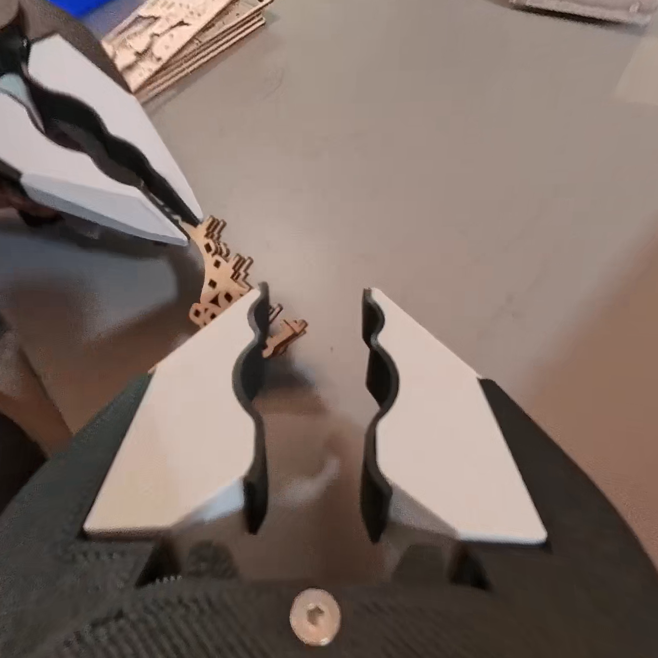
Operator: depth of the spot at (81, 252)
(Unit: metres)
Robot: 0.259 metres.
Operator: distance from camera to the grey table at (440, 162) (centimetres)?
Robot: 23.7 centimetres.
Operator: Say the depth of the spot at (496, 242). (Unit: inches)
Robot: 8.0 inches.
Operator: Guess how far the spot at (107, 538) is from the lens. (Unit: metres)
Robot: 0.061 metres.
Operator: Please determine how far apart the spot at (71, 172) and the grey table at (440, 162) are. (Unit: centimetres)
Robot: 18.4 centimetres.
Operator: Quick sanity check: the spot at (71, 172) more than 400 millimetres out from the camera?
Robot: No.
